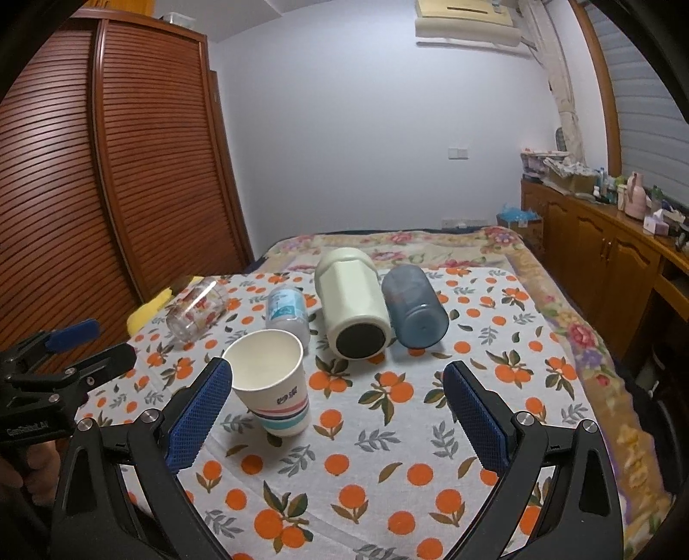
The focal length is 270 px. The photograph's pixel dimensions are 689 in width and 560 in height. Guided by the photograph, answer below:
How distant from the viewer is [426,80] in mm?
1529

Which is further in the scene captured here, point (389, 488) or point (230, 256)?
point (230, 256)

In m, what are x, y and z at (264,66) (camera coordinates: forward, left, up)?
(1.643, 0.637, 1.903)

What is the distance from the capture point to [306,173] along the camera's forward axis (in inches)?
83.06

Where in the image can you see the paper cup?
[271,381]

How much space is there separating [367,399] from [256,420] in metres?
0.115

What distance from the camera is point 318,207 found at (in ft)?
7.373

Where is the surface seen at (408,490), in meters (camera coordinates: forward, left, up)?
(0.154, -0.054, -0.158)

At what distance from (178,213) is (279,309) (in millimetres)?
944

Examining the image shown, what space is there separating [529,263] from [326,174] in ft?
5.612

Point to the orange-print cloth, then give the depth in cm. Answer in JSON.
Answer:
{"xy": [388, 452], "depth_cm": 18.8}

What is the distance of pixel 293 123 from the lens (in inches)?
74.87

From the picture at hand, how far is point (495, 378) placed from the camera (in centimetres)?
23.1

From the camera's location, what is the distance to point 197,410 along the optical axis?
7.5cm

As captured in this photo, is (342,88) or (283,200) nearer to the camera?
(342,88)

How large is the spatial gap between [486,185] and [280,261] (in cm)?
178.5

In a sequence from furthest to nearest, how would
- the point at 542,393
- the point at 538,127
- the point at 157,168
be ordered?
the point at 538,127 > the point at 157,168 > the point at 542,393

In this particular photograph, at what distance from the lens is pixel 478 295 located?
36.7cm

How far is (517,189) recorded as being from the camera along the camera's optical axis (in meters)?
1.790
